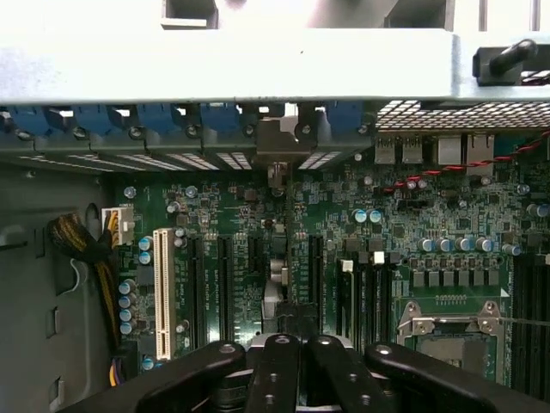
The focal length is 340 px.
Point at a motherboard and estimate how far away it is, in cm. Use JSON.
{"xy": [354, 255], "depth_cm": 23.1}
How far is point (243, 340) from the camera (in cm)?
23.4
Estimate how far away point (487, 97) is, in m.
0.083
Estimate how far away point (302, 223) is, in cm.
23.3
